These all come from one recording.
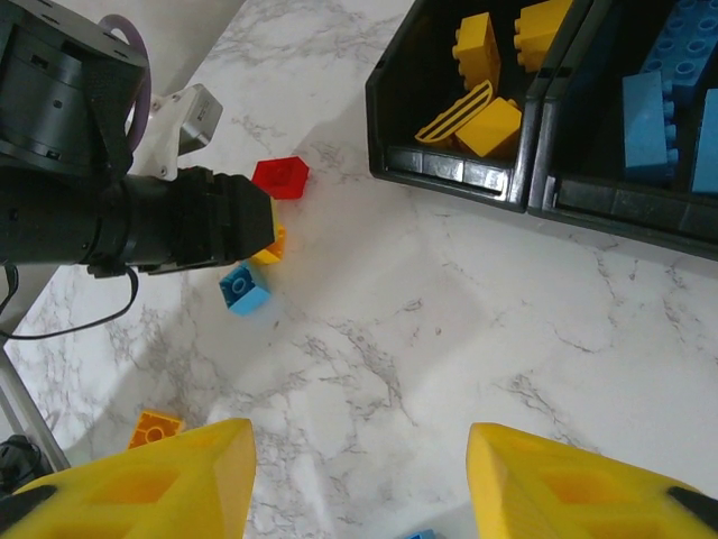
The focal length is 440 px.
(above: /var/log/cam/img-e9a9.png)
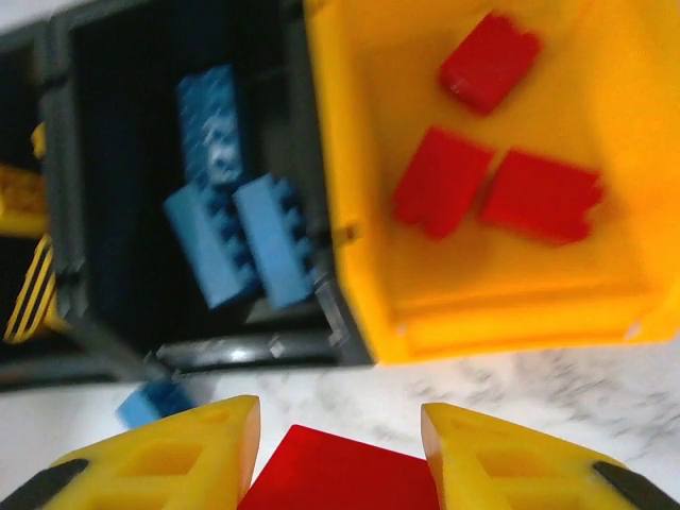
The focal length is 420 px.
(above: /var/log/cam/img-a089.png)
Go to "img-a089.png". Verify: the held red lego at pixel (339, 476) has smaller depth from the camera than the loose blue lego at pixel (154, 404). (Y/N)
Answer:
Y
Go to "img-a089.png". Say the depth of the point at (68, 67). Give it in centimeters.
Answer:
18.4
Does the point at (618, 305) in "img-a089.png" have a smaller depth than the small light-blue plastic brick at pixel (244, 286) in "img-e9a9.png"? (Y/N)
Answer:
Y
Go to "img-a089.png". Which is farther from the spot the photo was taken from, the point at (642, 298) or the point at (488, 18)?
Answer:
point at (488, 18)
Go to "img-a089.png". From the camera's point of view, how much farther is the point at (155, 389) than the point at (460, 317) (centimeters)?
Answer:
6.1
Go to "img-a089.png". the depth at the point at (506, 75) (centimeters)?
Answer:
19.7
